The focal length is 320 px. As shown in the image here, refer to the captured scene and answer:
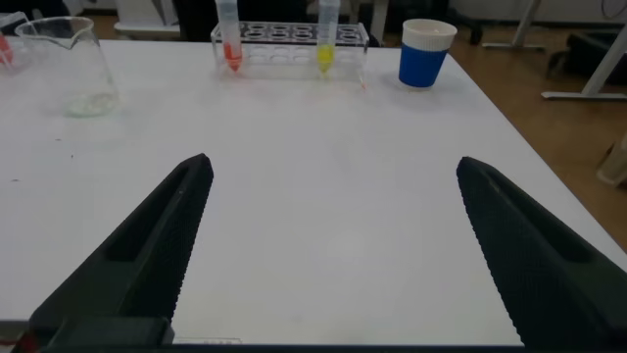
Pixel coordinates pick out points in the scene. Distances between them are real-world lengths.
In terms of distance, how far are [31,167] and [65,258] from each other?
0.154 m

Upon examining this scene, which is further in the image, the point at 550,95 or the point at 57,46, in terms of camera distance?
the point at 550,95

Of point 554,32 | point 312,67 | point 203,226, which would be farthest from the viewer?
point 554,32

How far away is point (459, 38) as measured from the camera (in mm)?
2871

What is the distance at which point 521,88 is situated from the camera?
2.146 meters

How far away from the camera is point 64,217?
0.300 m

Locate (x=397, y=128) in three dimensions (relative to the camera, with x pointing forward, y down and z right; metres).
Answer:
(0.428, -0.069, 0.116)

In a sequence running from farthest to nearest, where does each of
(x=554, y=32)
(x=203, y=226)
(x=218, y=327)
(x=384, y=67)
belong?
(x=554, y=32), (x=384, y=67), (x=203, y=226), (x=218, y=327)

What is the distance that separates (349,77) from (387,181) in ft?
0.806

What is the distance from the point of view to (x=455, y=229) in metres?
0.305

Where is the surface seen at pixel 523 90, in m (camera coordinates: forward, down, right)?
(2.135, -0.605, 1.440)

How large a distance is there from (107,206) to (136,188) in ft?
0.105

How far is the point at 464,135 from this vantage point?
42.2 cm

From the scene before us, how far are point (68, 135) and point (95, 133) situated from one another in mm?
33

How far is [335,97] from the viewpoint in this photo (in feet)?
1.600

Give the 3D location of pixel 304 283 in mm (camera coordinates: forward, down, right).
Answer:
(258, 84, -6)

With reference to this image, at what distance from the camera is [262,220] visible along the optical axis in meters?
0.305

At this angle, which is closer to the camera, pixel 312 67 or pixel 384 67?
pixel 312 67

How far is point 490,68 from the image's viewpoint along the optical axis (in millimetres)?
2399

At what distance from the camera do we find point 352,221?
0.309m

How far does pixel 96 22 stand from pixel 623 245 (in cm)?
406.6

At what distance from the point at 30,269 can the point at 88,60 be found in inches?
10.59

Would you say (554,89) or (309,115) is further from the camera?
(554,89)
